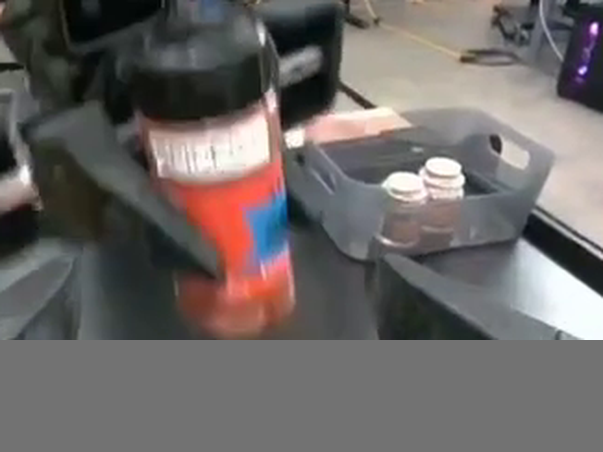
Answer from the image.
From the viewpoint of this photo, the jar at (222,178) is 0.18 meters away.
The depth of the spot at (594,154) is 2.84 meters.
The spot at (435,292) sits 0.09 meters from the camera.
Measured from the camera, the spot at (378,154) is 0.68 meters away.
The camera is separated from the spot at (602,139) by 2.98 meters.
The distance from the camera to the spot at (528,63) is 3.92 meters.
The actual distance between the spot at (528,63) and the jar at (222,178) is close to 4.02 meters.
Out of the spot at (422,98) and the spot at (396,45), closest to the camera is the spot at (422,98).
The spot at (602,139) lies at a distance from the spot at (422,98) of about 0.82 meters.
